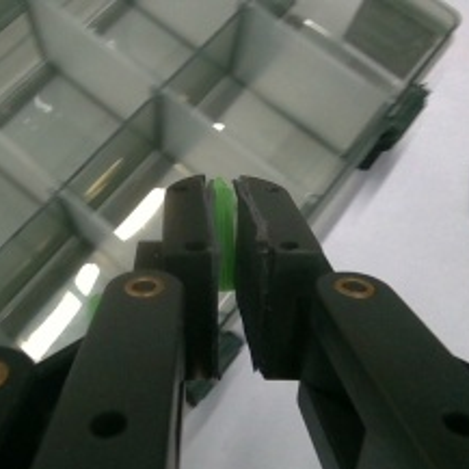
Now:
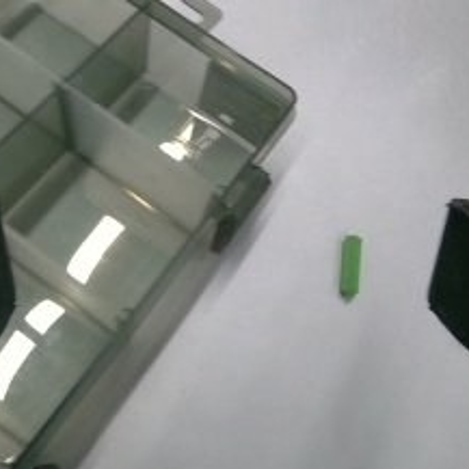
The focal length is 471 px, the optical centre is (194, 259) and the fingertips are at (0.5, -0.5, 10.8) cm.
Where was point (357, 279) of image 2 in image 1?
out of view
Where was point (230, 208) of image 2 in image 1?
[394, 120]
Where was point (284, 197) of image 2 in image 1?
[422, 126]
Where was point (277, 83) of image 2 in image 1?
[438, 7]
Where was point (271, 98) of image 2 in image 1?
[428, 24]
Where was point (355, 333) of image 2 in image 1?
out of view
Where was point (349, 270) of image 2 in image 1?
out of view
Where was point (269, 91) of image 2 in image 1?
[427, 17]
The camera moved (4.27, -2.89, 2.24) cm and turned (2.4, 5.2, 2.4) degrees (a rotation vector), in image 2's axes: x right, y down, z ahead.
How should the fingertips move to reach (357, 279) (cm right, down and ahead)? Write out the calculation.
In image 1: out of view, so can't triangulate
Depth by eye ≈ 18.5 cm
Right of the camera = (x − centre x) × depth ÷ focal length = (357 − 194) × 18.5 ÷ 471 = 6.4 cm
Down from the camera = (y − centre y) × depth ÷ focal length = (279 − 259) × 18.5 ÷ 471 = 0.8 cm
Offset = (right, down, depth) − fingertips = (6.4, 0.8, 18.5) − (0.5, -0.5, 10.8) = (5.9, 1.3, 7.7) cm
Is that point where the fingertips would close? no
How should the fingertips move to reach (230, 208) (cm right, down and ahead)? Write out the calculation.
In image 1: (394, 120)
Lens distortion: small
Corrected for the turn = (394, 120) rotated by (-2.4, -5.2, -2.4) degrees = (338, 138)
Shift in x = 338 − 230 = 108 px
Pixels from centre = 338 − 194 = 144 px
Depth = (focal length × move right − pixels from centre × move ahead) ÷ shift = (471 × 4.27 − 144 × 2.24) ÷ 108 = (2011.17 − 322.56) ÷ 108 = 1688.61 ÷ 108 = 15.6 cm
Right of the camera = (x − centre x) × depth ÷ focal length = (230 − 194) × 15.6 ÷ 471 = 1.2 cm
Down from the camera = (y − centre y) × depth ÷ focal length = (208 − 259) × 15.6 ÷ 471 = -1.7 cm
Offset = (right, down, depth) − fingertips = (1.2, -1.7, 15.6) − (0.5, -0.5, 10.8) = (0.7, -1.2, 4.8) cm
Is that point where the fingertips would close? no
